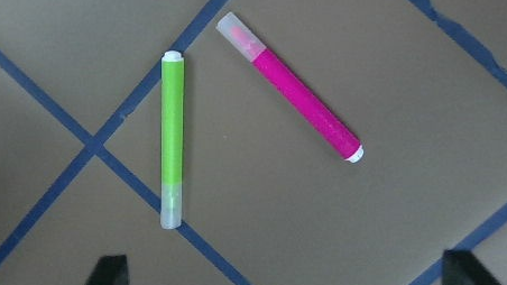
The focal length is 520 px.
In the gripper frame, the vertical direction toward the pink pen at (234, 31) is up.
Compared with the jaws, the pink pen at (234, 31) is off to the left.
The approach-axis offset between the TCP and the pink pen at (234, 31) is 20 cm.
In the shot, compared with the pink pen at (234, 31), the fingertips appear lower.
